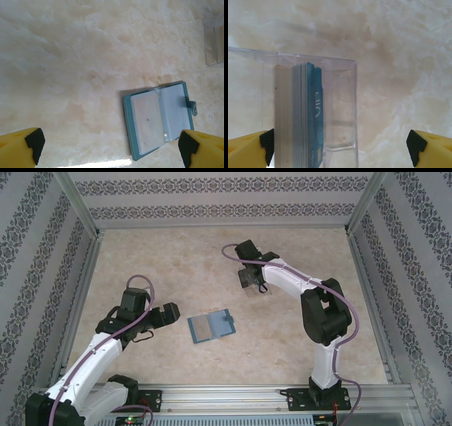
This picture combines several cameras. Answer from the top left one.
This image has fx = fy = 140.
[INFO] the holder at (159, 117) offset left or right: Right: 3.4 inches
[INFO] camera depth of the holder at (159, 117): 9.5 inches
